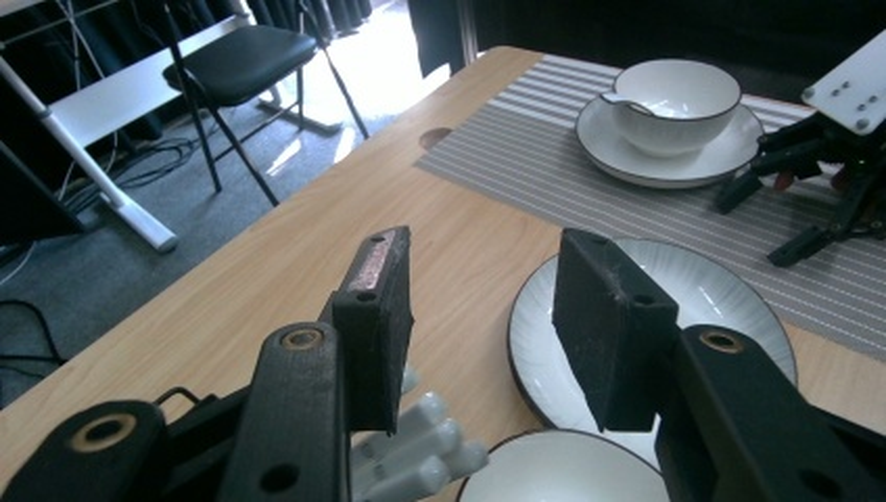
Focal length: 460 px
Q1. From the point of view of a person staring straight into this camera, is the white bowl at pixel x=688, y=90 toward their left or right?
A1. left

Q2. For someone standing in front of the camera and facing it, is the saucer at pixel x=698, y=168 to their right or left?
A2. left

